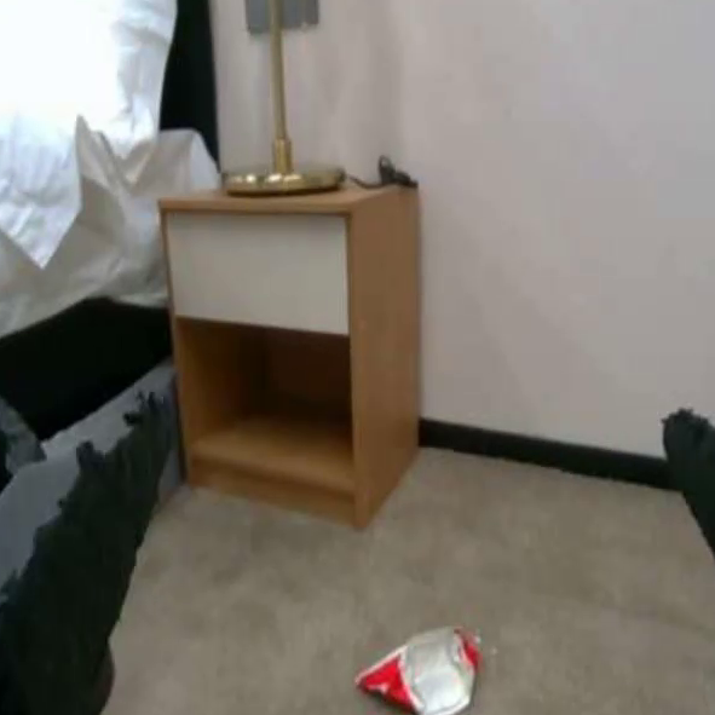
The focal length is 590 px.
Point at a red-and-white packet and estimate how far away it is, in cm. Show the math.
Pixel: (424, 674)
Endpoints: (391, 705), (478, 646)
Span in the image = sqrt((478 - 391)^2 + (705 - 646)^2) = 105 px
Real span: about 13.3 cm
Distance from the camera = focal length * real span / span in the image = 590 * 13.3 / 105 = 74.7 cm
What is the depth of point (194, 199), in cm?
103.5
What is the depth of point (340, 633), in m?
0.860
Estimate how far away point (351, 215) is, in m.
0.933
